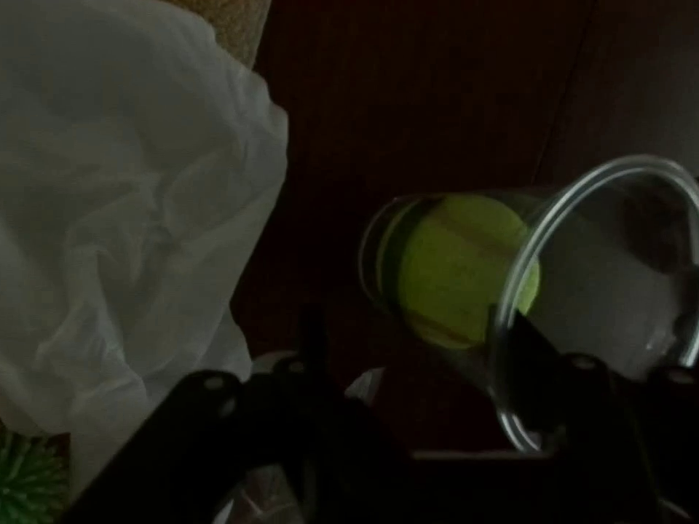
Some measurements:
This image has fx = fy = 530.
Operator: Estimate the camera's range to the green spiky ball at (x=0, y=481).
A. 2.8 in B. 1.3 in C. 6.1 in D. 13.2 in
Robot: C
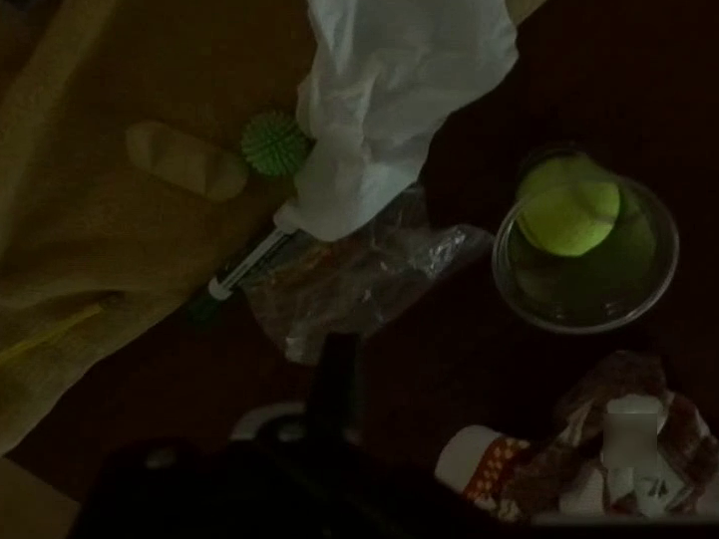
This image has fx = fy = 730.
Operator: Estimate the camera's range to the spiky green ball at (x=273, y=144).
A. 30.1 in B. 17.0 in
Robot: B
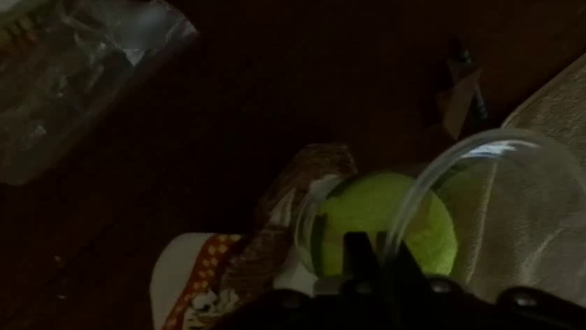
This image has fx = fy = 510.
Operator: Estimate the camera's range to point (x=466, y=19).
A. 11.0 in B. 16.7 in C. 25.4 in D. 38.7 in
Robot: B
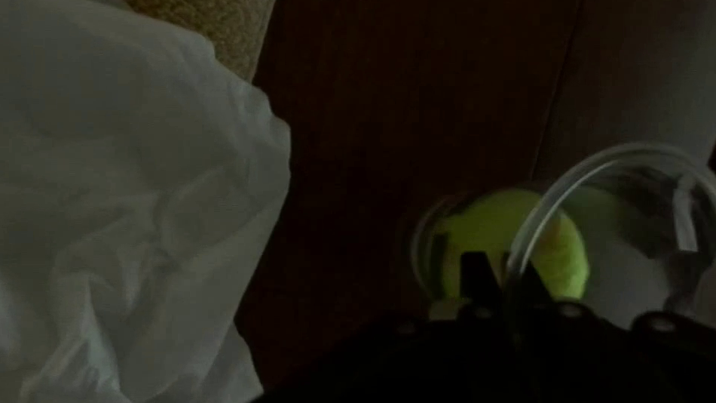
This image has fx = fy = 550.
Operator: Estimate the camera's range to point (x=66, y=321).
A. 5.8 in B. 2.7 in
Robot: A
